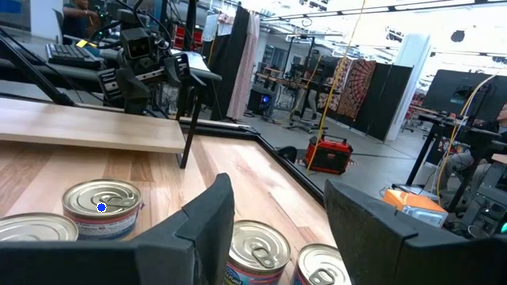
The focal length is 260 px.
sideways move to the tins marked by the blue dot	19.5cm to the left
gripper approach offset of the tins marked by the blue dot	16.0cm
